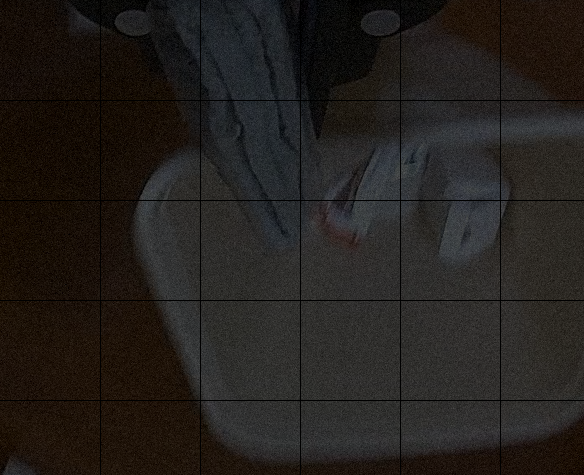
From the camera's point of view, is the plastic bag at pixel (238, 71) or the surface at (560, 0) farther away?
surface at (560, 0)
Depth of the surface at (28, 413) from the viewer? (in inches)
30.8
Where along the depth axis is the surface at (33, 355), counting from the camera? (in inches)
26.9
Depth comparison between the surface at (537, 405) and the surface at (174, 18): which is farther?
surface at (537, 405)
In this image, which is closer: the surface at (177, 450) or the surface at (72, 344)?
surface at (72, 344)
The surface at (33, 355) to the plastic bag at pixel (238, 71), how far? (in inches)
29.1
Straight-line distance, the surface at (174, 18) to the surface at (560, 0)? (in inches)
17.0
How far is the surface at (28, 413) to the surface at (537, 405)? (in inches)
32.5
